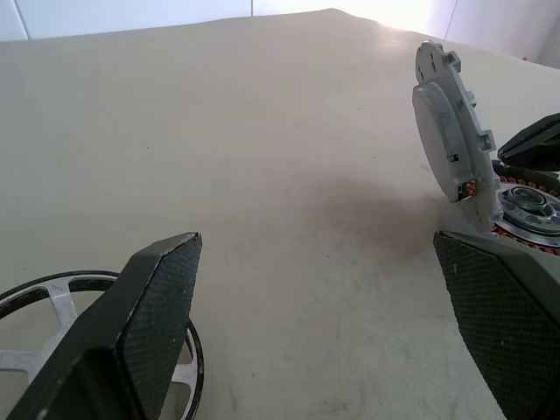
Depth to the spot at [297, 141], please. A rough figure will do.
0.31 metres
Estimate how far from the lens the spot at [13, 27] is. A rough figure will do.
0.50 metres
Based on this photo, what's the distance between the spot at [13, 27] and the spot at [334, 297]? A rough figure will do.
0.63 metres
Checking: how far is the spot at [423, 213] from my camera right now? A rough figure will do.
0.24 metres
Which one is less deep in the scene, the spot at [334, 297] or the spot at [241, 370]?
the spot at [241, 370]
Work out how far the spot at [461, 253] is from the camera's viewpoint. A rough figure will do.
0.09 metres
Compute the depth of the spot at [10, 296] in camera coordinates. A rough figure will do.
0.14 metres
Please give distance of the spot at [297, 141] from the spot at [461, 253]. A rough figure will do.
0.23 metres
